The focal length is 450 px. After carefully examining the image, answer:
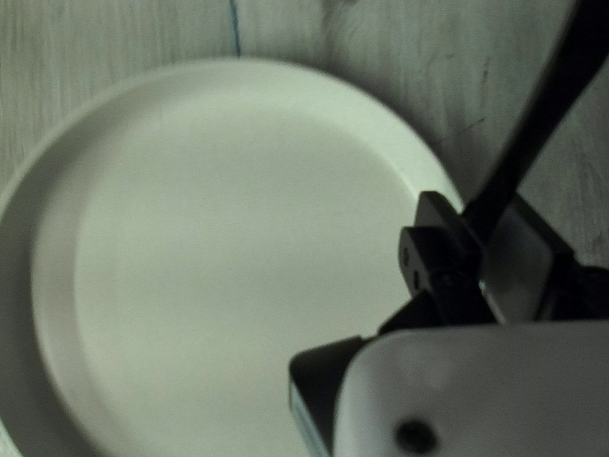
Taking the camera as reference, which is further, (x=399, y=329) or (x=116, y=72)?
(x=116, y=72)

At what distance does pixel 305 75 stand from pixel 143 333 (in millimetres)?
165

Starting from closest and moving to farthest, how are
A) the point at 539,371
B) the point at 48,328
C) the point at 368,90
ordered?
1. the point at 539,371
2. the point at 48,328
3. the point at 368,90

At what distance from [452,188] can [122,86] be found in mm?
188

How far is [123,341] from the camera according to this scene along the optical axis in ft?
0.797

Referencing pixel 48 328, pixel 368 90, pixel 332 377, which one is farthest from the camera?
pixel 368 90

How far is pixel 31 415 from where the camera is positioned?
221 millimetres

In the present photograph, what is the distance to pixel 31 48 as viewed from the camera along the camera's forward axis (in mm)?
245

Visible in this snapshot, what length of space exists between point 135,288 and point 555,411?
218mm

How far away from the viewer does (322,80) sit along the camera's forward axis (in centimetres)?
24.4

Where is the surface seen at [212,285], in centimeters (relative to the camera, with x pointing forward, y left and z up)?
(25.2, 5.1, -3.2)

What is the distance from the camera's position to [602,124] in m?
0.295

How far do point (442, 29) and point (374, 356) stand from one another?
0.844 feet

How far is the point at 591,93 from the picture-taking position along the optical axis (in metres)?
0.295

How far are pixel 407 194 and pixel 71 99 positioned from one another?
0.641 feet

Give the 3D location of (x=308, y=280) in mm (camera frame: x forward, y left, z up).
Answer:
(260, -2, -30)

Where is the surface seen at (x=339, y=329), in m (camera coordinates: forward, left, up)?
(0.261, -0.020, -0.058)

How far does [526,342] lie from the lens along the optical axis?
83mm

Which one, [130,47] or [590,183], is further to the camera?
[590,183]

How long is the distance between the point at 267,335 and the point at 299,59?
0.527 feet

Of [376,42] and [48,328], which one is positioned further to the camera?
[376,42]

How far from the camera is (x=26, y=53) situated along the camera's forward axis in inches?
9.62

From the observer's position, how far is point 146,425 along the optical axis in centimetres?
24.2
